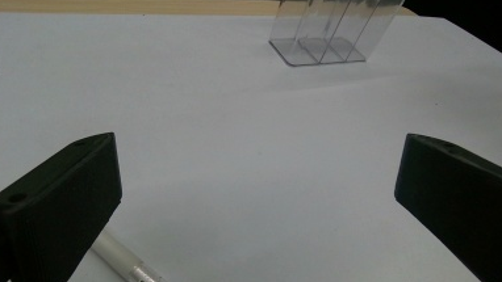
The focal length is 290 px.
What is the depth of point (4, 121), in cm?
20.4
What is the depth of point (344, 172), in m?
0.24
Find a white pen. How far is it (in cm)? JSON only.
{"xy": [125, 262], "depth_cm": 15.8}
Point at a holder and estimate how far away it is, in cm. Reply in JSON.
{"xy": [334, 16], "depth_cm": 30.5}
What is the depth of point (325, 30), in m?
0.32
